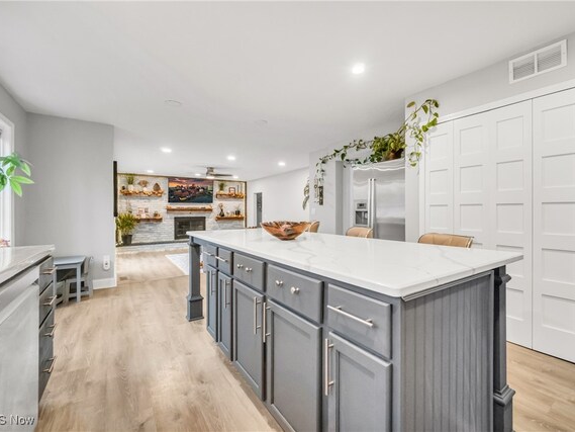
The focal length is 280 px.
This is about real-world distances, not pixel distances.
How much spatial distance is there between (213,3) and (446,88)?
7.42ft

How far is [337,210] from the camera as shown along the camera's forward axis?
17.3 ft

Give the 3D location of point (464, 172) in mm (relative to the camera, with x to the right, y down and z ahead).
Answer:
(1701, -417, 2566)

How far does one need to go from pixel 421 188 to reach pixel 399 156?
743 mm

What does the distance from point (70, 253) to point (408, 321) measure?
4.59m

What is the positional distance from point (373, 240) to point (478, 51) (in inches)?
69.4

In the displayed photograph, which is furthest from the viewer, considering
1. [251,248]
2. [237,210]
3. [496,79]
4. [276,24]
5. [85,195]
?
[237,210]

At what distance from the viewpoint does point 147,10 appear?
1.80 meters

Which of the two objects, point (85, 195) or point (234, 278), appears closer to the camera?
point (234, 278)

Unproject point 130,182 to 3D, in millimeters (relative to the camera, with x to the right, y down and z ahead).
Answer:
(-5111, -1094, 9340)

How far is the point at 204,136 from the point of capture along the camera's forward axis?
4778 mm

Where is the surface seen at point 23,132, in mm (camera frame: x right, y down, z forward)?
(-3270, -1044, 3612)

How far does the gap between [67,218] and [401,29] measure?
14.8ft

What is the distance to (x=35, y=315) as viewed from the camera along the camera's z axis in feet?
4.37

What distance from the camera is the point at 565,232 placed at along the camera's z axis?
6.45ft

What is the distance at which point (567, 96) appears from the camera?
1.95 meters

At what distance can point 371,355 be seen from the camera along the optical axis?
2.88 ft

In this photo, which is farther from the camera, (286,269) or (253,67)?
(253,67)

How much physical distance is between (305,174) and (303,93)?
4966mm

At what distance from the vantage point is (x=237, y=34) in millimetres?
2031

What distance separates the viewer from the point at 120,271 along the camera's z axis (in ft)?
18.0

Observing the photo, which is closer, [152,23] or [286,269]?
[286,269]

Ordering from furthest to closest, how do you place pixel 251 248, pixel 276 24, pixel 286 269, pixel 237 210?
pixel 237 210 > pixel 276 24 > pixel 251 248 > pixel 286 269
